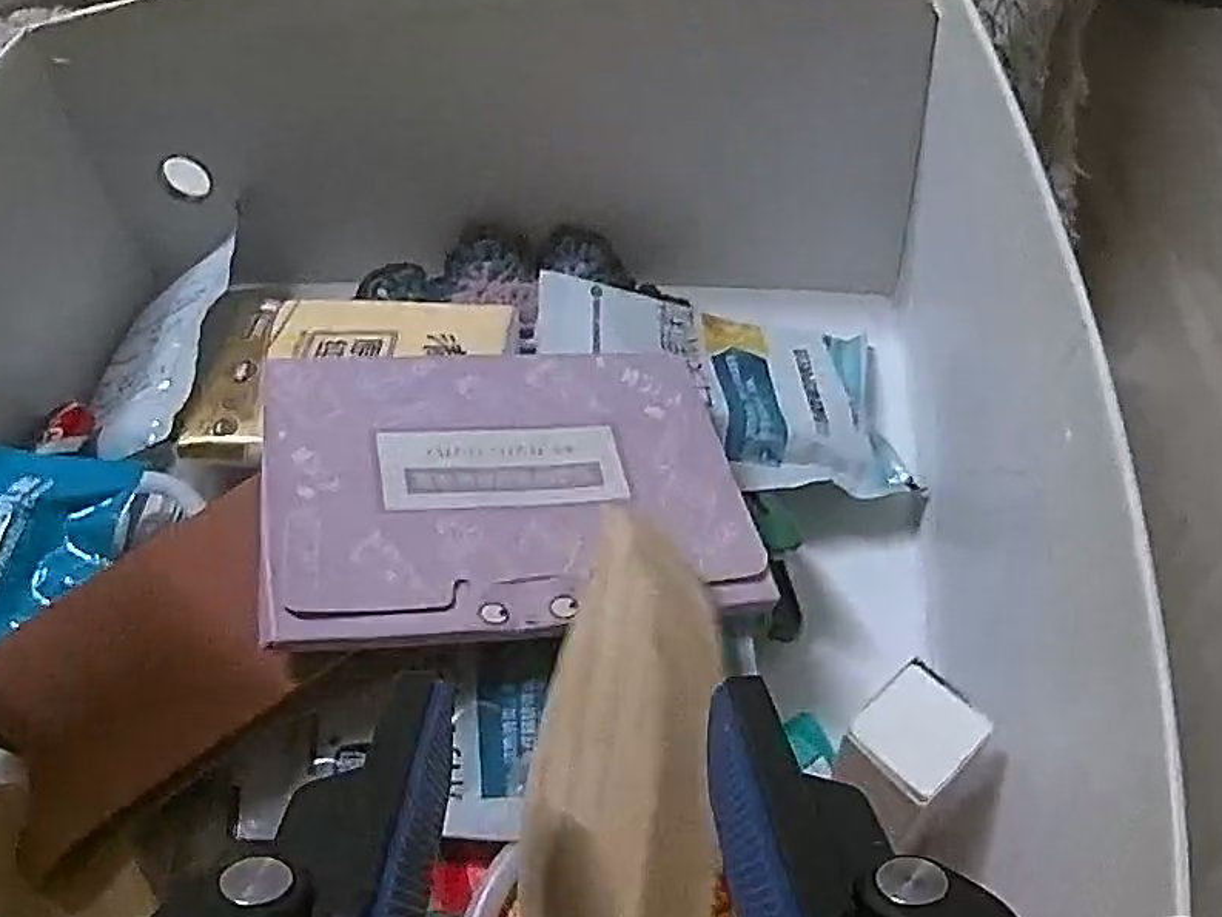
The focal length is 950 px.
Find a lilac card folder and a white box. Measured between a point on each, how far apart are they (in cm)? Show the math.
Lilac card folder: pixel (424, 495), depth ≈ 17.2 cm
White box: pixel (792, 127), depth ≈ 23.6 cm
Offset across the image ≈ 12.6 cm
Depth offset = 23.6 − 17.2 = 6.4 cm
Total distance = √(offset across the image² + depth offset²) = √(12.6² + 6.4²) = 14.1 cm
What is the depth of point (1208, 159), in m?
0.33
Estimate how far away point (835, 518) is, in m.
0.23
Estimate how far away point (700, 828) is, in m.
0.13
